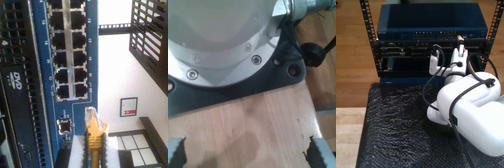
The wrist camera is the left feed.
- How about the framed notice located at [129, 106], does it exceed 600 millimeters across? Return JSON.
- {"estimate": false}
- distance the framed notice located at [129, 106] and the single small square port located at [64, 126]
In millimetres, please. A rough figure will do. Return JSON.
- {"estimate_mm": 3368}
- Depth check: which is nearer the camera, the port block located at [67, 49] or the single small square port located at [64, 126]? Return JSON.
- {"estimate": "port block"}
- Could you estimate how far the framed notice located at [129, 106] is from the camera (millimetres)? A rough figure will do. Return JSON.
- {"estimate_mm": 3524}
